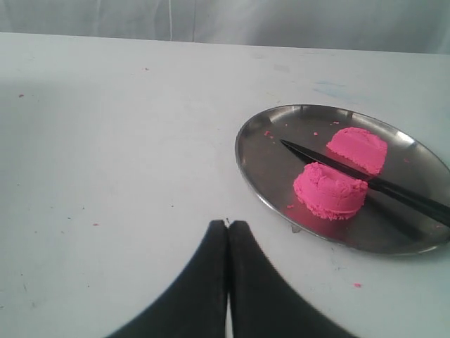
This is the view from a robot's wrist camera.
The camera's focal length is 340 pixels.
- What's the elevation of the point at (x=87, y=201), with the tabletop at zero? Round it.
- 0 cm
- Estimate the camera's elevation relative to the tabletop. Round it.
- 25 cm
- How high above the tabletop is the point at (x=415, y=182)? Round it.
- 2 cm
